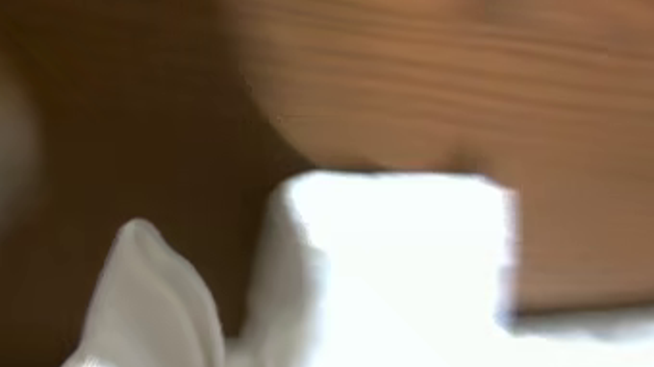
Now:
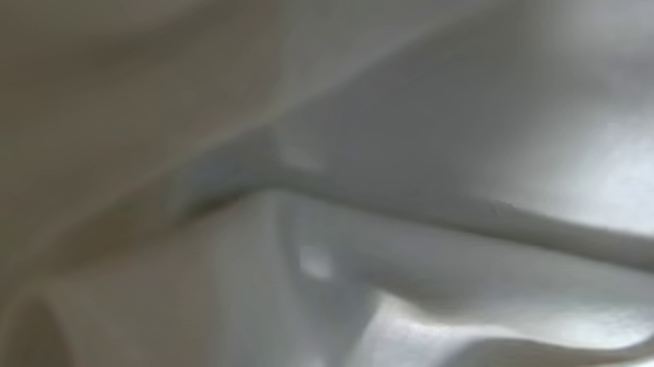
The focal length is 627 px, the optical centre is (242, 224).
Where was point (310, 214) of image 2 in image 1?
out of view
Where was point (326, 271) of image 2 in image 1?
out of view
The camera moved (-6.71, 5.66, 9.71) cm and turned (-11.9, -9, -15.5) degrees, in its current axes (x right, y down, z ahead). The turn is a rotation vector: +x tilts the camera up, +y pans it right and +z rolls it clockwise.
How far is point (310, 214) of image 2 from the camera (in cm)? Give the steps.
Same point in image 1: out of view, so can't triangulate
Depth by eye ≈ 10.6 cm
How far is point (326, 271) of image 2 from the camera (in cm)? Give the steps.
Same point in image 1: out of view, so can't triangulate
Depth by eye ≈ 11.2 cm
